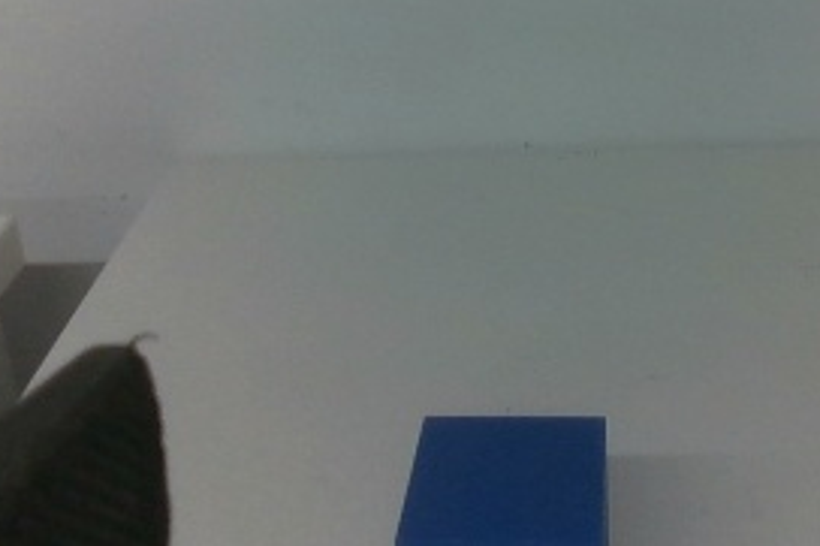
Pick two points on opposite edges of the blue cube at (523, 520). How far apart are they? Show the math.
Real size ≈ 5.2 cm
Edges: (402, 520), (607, 520)
Size in the image = 607 − 402 = 205 px
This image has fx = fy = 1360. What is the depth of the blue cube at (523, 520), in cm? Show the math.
Distance = focal length × real size / size in the image = 1360 × 5.2 / 205 = 34.5 cm
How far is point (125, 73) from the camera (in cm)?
65.7
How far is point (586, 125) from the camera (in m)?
0.657
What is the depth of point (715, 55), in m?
0.640
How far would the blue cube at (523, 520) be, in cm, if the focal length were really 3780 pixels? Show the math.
Distance = focal length × real size / size in the image = 3780 × 5.2 / 205 = 95.9 cm
